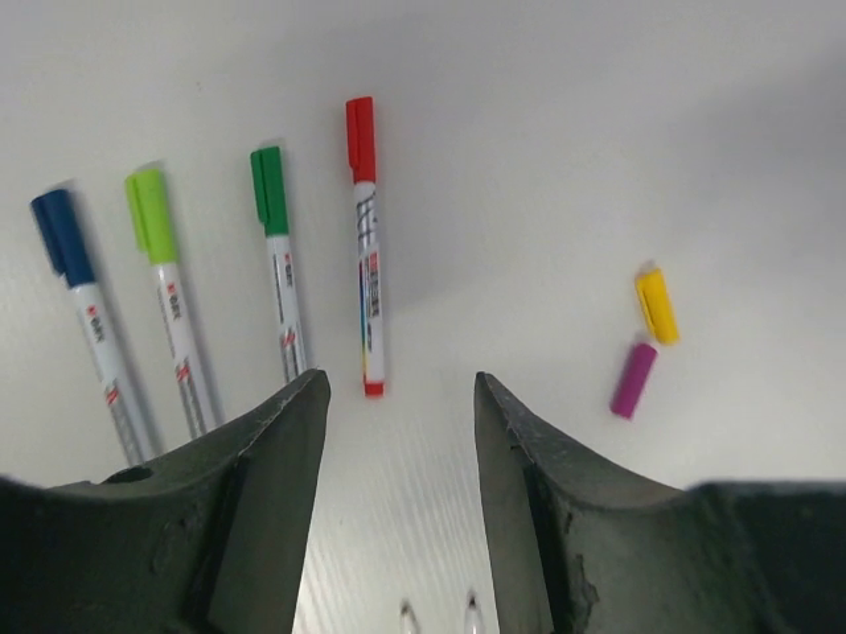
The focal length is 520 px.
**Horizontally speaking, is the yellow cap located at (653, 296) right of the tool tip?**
Yes

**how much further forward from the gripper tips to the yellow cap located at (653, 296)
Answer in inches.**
Approx. 4.4 inches.

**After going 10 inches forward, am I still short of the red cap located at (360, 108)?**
No

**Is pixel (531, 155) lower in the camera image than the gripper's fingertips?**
No.

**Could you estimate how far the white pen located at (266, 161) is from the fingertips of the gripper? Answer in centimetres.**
My estimate: 14.0 centimetres.

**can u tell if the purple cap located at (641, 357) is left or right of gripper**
That's right.

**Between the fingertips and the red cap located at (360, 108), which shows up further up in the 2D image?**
The red cap located at (360, 108) is further up in the 2D image.

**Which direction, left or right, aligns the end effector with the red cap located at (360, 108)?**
Going by the photo, left.

